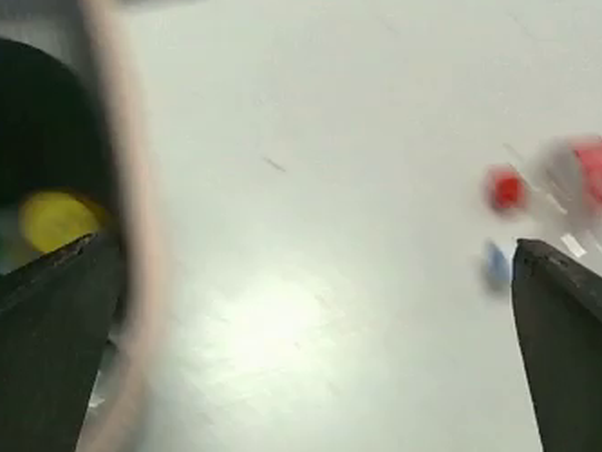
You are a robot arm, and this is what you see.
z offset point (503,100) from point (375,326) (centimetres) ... 8
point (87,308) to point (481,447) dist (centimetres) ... 43
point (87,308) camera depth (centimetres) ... 14
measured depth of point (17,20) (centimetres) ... 32
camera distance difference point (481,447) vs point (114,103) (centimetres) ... 28
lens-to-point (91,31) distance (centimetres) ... 24
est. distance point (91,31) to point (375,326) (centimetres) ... 34
